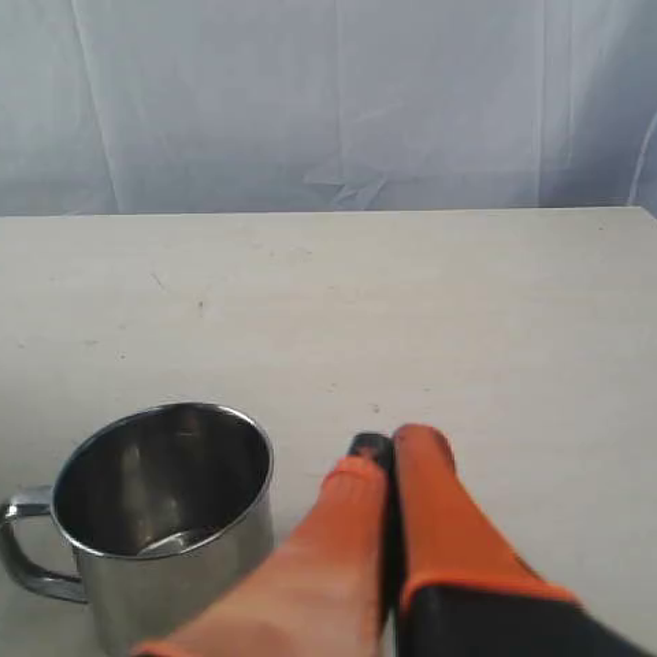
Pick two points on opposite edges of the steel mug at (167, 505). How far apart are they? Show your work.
True span ≈ 11.5 cm
Edges: (49, 596), (265, 432)
Apparent span = √((265 − 49)² + (596 − 432)²) = 271 px
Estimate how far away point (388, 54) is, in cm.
66.4
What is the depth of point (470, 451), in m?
0.403
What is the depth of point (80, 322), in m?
0.513
